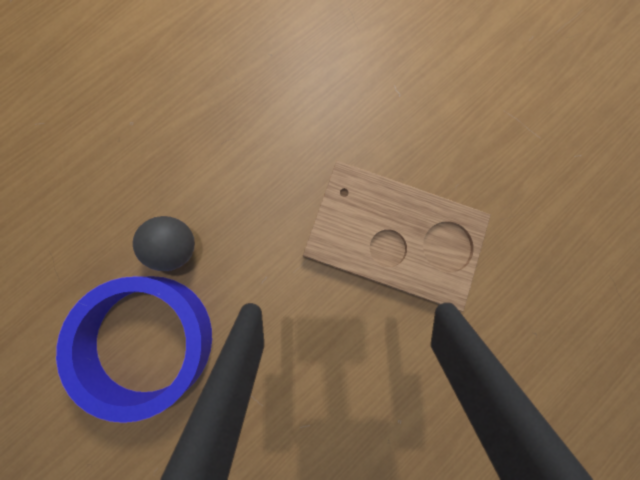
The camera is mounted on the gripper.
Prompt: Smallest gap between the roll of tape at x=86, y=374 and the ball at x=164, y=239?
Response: Approx. 0.006 meters

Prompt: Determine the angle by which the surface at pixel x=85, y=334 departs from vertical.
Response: Approx. 0°

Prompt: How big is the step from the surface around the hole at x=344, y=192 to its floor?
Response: Approx. 0.005 meters

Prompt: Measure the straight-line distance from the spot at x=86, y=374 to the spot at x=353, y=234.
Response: Approx. 0.214 meters

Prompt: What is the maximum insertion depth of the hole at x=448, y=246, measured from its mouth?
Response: Approx. 0.005 meters

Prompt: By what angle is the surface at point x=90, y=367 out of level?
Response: Approx. 90°

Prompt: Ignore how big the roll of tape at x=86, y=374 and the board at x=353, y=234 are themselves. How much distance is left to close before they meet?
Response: Approx. 0.085 meters

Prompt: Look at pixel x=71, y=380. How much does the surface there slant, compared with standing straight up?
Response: Approx. 89°

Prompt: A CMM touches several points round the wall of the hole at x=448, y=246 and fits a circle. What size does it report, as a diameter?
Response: Approx. 0.041 meters

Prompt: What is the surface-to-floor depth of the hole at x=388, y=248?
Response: Approx. 0.005 meters

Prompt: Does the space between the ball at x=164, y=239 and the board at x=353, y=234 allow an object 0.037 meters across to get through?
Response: Yes

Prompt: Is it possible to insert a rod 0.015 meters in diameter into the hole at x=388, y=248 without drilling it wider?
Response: Yes

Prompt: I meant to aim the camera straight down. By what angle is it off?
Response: Approx. 7°

